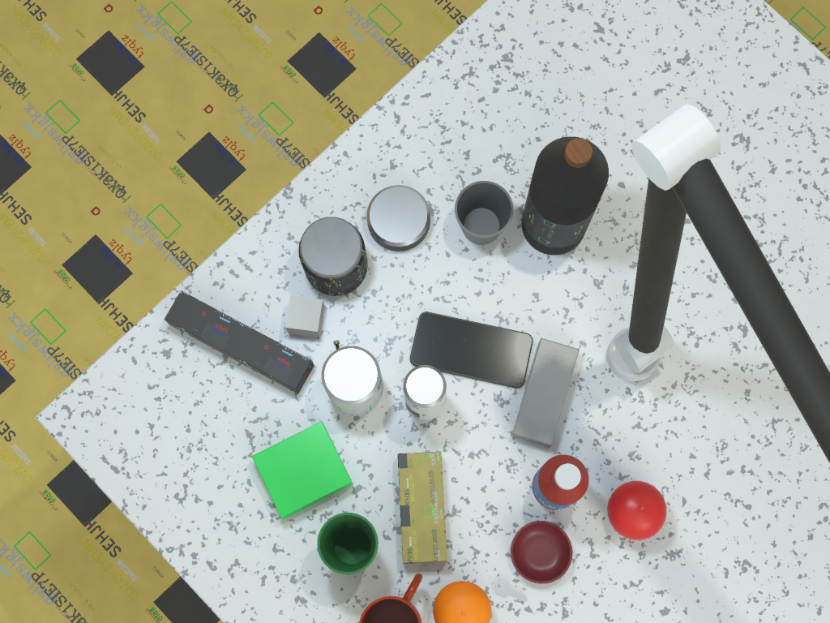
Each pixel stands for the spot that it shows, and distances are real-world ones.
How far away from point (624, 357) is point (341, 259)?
37.8cm

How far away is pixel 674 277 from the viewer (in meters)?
1.804

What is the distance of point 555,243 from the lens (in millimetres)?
1751

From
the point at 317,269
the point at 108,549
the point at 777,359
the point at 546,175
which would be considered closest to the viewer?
the point at 777,359

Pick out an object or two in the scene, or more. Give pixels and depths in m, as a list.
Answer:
- mug (394, 607): 1.716 m
- box (302, 470): 1.722 m

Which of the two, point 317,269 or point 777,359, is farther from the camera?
point 317,269

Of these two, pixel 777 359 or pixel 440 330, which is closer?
pixel 777 359

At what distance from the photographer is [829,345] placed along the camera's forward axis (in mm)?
1783

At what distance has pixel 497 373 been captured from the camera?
177.2 centimetres

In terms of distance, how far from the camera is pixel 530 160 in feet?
6.032

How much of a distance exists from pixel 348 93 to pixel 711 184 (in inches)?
60.13

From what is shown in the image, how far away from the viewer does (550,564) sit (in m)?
1.725

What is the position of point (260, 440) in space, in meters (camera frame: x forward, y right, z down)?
(1.765, -0.203, 0.169)

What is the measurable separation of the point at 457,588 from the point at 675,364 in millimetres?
416

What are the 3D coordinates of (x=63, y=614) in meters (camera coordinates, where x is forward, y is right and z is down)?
(2.409, -0.630, 0.543)

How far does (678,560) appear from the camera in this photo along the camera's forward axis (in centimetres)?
172.9

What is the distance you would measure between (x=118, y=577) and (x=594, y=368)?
1081 mm

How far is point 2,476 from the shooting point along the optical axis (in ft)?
8.068
